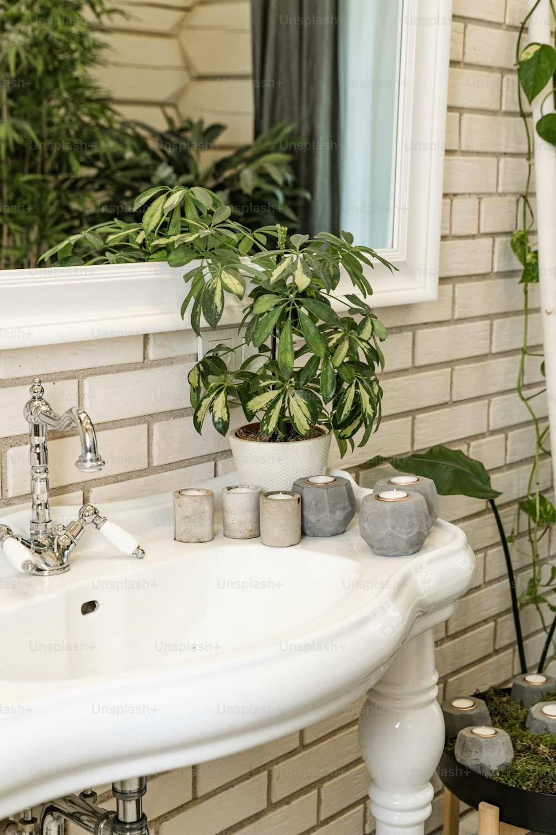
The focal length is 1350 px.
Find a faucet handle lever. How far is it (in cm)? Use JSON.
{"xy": [112, 532], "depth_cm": 159.8}
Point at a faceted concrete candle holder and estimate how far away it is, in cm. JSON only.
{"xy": [394, 522], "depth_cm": 157.7}
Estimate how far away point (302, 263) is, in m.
1.62
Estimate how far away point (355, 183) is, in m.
2.18
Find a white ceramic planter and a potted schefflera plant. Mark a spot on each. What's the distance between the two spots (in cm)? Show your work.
White ceramic planter: pixel (278, 461), depth ≈ 169.9 cm
Potted schefflera plant: pixel (276, 327), depth ≈ 174.4 cm
Difference in the image plane ≈ 17.1 cm
Depth difference = 174.4 - 169.9 = 4.5 cm
Straight-line distance = √(difference in the image plane² + depth difference²) = √(17.1² + 4.5²) = 17.7 cm
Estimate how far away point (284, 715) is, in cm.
133.4
